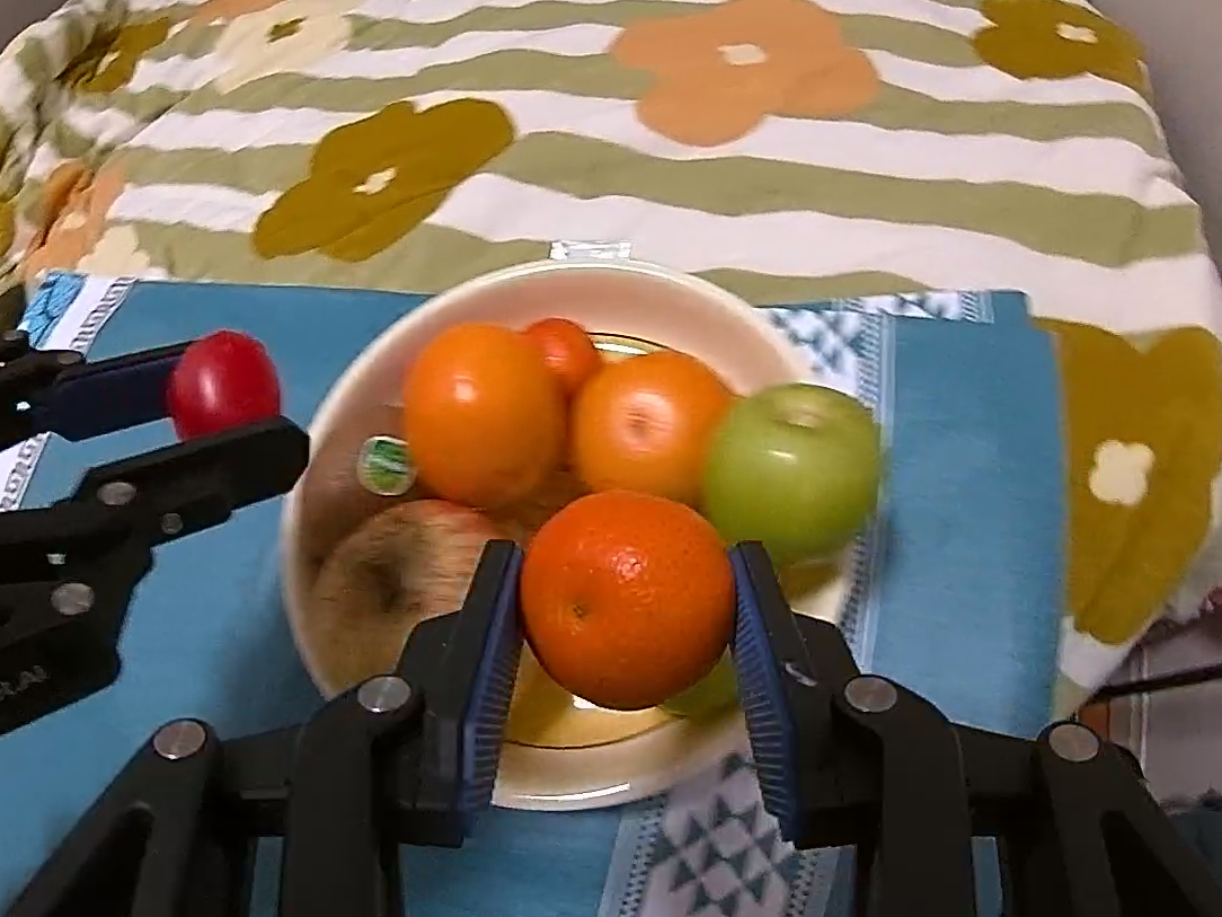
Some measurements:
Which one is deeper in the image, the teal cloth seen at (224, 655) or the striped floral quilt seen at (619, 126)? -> striped floral quilt
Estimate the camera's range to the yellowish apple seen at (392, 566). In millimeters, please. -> 184
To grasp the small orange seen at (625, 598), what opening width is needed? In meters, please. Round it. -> 0.03
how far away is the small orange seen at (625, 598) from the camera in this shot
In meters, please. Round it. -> 0.10
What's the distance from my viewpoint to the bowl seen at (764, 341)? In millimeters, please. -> 242
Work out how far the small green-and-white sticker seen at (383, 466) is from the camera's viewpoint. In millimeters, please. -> 228
